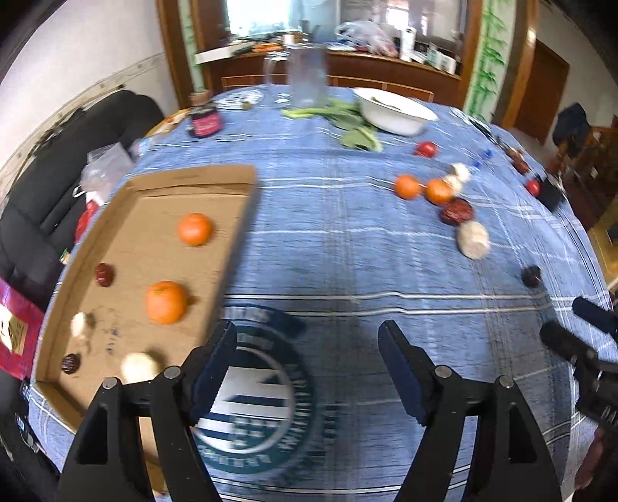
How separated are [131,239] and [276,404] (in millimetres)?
248

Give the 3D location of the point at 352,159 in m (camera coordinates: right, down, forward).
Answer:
(0.060, -0.136, 0.298)

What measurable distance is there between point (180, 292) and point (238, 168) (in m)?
0.14

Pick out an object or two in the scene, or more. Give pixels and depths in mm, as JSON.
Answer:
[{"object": "box", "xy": [182, 270], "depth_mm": 205}, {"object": "blue checked tabletop", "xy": [348, 239], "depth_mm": 225}, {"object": "round printed emblem", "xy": [255, 409], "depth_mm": 142}]

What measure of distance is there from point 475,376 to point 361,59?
100.7 cm

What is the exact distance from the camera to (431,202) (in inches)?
10.05

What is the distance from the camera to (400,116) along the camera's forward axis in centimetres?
30.3

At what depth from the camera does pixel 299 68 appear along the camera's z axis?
328 millimetres

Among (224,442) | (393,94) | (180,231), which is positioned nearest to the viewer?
(224,442)

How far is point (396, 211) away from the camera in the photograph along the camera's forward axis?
9.70 inches

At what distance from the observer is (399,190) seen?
0.826ft

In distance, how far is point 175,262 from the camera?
8.28 inches

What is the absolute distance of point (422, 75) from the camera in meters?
0.63

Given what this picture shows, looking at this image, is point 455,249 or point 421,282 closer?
point 421,282

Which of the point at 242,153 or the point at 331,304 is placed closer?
the point at 331,304

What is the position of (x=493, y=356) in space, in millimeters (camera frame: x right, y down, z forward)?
(165, 87, 150)

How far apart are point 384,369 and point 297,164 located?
26.1 cm

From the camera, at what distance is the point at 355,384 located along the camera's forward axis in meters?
0.15
